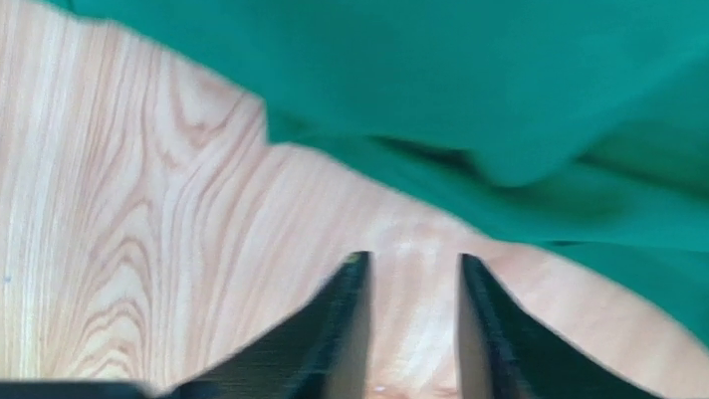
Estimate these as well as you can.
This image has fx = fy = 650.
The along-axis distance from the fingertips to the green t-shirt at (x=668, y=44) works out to 4.5 centimeters.
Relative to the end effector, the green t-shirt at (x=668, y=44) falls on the right.
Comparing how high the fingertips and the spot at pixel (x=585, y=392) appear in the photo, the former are higher.
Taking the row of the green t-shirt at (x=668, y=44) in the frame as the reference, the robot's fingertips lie below it.
